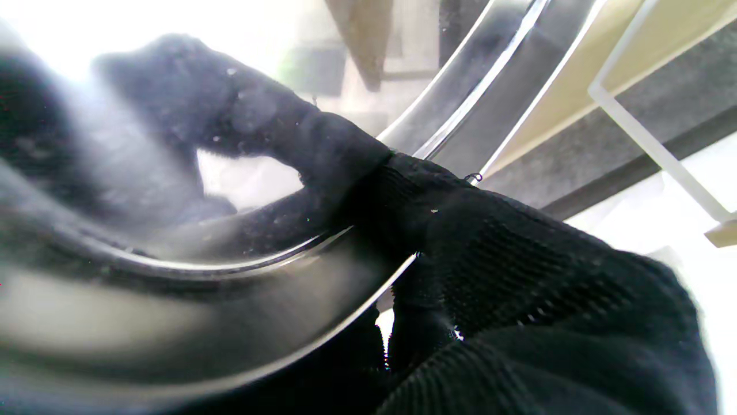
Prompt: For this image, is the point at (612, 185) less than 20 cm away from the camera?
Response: No.

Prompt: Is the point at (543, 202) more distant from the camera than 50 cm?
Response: No.

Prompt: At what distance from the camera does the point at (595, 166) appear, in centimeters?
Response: About 33.6 cm.

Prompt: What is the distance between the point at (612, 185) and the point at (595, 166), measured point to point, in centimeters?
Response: About 2.7 cm.

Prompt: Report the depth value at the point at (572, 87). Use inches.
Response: About 10.8 in.

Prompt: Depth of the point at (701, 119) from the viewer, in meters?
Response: About 0.318 m.

